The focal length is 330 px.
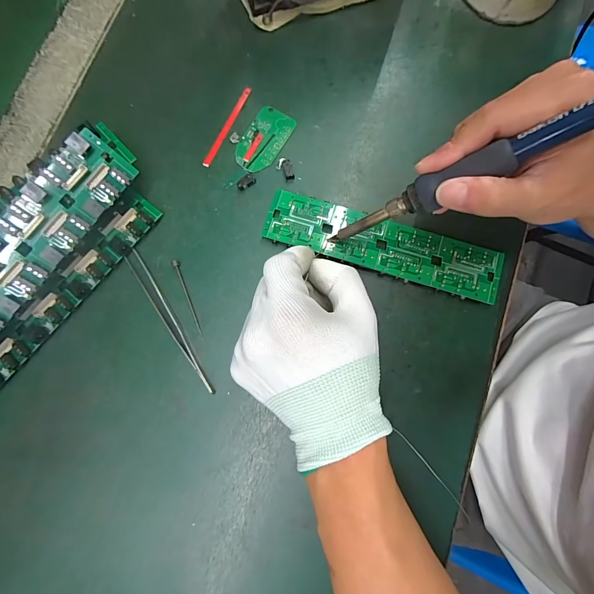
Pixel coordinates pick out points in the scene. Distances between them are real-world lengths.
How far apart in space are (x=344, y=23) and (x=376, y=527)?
39.6cm

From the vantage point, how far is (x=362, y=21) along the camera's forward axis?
0.30 metres

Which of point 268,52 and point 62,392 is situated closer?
point 62,392

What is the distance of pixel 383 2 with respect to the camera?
303 mm

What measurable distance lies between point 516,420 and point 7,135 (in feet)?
1.75

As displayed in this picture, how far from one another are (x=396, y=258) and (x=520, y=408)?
216mm

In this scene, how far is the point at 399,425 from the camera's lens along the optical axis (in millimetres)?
228

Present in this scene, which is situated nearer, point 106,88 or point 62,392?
point 62,392

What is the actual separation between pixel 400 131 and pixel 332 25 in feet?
0.40

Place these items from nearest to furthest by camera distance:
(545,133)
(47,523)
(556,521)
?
1. (545,133)
2. (47,523)
3. (556,521)

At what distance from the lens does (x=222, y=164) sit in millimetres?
273

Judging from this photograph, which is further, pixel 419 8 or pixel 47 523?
pixel 419 8

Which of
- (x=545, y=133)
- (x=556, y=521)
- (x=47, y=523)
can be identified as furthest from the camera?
(x=556, y=521)

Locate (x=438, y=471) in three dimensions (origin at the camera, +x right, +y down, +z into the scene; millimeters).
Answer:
(96, 119, 223)

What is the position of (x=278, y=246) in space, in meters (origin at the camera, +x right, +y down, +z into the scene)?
(-0.015, -0.040, 0.259)

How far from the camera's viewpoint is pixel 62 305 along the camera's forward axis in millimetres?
245

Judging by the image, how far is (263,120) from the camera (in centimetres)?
27.9

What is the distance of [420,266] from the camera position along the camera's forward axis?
0.25 meters

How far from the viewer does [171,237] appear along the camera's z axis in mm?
263

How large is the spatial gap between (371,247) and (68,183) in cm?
22.0

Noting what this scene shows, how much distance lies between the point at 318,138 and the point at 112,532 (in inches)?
13.22

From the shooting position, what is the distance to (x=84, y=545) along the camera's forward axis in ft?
0.74

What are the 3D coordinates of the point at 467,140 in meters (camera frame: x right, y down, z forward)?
(0.095, -0.087, 0.182)
